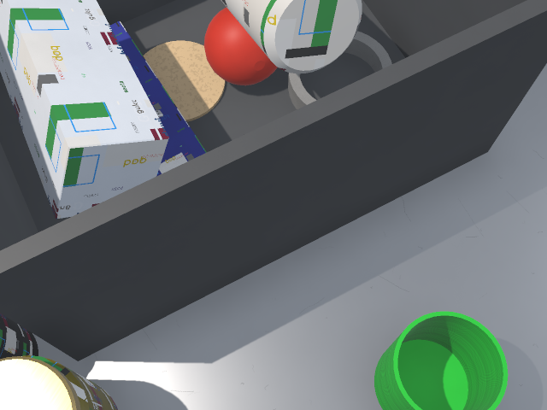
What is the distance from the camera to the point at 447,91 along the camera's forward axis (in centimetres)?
43.6

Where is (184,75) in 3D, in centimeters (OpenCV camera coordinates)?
(-8.5, -12.3, 63.5)

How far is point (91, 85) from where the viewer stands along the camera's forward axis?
466 millimetres

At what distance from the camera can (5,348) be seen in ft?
1.551

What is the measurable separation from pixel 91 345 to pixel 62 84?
0.669 feet

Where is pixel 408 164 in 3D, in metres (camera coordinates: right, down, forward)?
(0.105, -0.032, 0.528)

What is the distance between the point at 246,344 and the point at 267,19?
0.841 ft

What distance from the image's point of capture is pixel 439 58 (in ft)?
1.281

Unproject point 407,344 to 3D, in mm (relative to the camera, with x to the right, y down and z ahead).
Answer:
(107, 112, 543)

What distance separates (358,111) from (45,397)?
256mm

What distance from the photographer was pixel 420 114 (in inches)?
17.57

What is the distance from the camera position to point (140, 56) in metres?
0.621

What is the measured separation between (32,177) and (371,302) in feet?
1.047

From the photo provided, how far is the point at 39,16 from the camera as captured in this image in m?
0.498

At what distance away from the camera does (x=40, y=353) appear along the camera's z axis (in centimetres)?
54.2

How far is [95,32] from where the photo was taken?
19.99 inches
